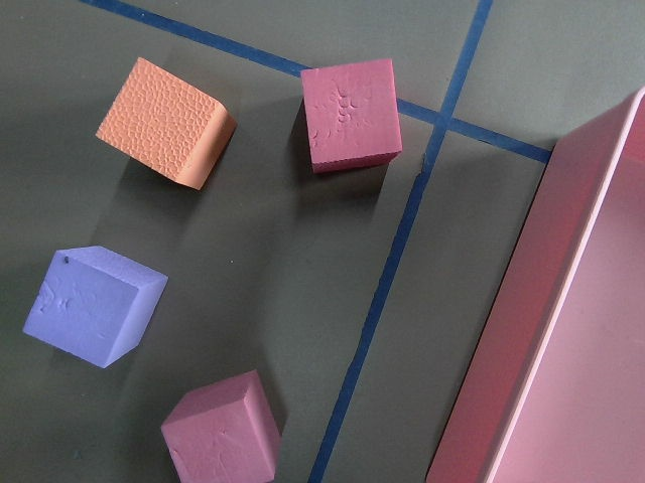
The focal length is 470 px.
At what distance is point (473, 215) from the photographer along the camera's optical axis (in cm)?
36.3

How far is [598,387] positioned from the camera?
36.5 centimetres

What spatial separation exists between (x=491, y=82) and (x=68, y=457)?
0.446 meters

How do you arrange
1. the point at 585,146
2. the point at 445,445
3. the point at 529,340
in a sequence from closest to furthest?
the point at 529,340
the point at 585,146
the point at 445,445

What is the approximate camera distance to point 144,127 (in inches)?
11.90

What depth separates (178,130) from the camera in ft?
0.993

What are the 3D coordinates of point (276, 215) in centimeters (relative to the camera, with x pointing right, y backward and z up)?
(-3.7, -36.3, 1.9)

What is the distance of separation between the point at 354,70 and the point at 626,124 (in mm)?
164

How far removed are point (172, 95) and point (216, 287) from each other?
14.6 cm

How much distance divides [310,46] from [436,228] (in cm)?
17.1

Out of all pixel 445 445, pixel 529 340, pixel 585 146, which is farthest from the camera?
pixel 445 445

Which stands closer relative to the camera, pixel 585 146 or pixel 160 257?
pixel 585 146

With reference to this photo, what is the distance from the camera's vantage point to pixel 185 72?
1.177ft

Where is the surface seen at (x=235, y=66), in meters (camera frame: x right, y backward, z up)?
(-0.068, -0.359, 0.134)

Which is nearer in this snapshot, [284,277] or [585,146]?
[585,146]

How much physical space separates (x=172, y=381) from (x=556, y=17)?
0.412m

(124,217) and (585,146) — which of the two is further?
(124,217)

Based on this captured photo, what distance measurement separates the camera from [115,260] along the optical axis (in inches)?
13.54

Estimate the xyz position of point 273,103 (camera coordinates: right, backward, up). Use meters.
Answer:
(-0.039, -0.360, 0.106)

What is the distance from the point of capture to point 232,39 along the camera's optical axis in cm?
35.8

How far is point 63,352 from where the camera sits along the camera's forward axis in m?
0.367

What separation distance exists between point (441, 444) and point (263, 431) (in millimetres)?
142

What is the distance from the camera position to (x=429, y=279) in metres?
0.365
